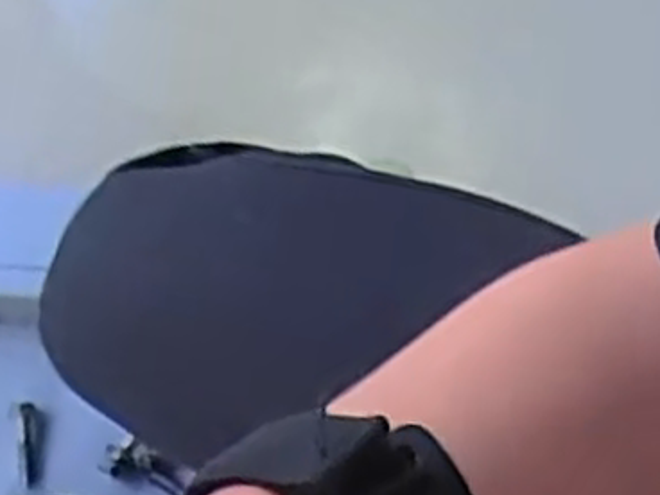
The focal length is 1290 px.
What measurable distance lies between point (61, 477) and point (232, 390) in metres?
0.186

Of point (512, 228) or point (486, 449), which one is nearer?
point (486, 449)

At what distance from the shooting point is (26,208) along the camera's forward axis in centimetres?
71.5

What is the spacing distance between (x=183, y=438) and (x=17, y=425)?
0.583 feet

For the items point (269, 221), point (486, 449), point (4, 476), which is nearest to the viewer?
point (486, 449)

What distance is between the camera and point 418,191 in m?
0.545

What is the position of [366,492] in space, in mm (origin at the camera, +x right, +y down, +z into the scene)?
(7, 46, 241)

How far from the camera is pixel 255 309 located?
1.734ft

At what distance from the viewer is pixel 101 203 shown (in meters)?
0.553

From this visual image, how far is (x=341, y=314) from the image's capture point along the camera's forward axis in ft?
1.740

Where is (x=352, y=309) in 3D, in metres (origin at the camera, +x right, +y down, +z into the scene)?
(0.009, 0.025, 0.529)

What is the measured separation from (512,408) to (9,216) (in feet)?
1.579

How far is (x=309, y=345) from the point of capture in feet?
1.761

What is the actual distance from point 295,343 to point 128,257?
77 mm

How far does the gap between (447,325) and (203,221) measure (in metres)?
0.244

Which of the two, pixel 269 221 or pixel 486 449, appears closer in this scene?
pixel 486 449

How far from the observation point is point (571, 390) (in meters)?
0.286

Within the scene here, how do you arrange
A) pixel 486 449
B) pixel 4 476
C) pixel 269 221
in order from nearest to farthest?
pixel 486 449 < pixel 269 221 < pixel 4 476

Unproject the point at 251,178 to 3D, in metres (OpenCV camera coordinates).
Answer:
(-0.032, -0.029, 0.533)

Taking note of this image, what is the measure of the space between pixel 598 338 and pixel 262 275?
0.248 meters

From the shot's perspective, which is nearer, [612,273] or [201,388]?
[612,273]

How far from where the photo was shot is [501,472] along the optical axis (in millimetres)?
286

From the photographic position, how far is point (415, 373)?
291 millimetres
